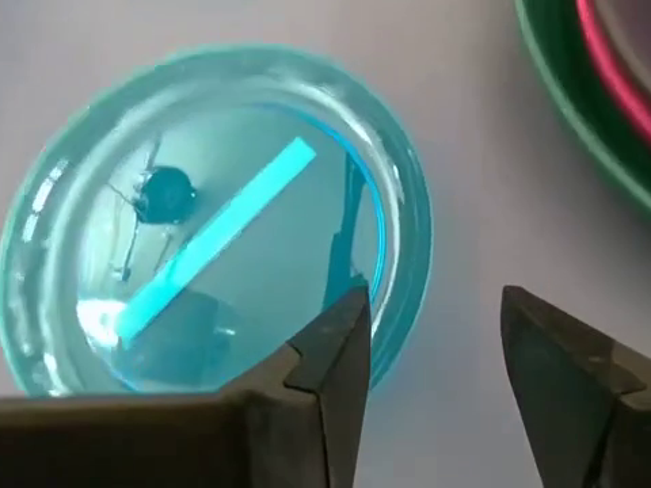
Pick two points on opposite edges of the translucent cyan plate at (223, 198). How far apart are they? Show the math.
Physical size ≈ 18.1 cm
Edges: (5, 227), (431, 210)
Size in pixels = √((431 - 5)² + (227 - 210)²) = 426 px
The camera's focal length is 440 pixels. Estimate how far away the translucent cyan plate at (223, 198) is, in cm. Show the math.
Distance = focal length × physical size / size in pixels = 440 × 18.1 / 426 = 18.7 cm
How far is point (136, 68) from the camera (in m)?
0.210
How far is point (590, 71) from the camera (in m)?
0.148
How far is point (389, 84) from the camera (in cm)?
19.0
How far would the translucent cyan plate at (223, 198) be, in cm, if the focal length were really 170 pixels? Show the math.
Distance = focal length × physical size / size in pixels = 170 × 18.1 / 426 = 7.2 cm
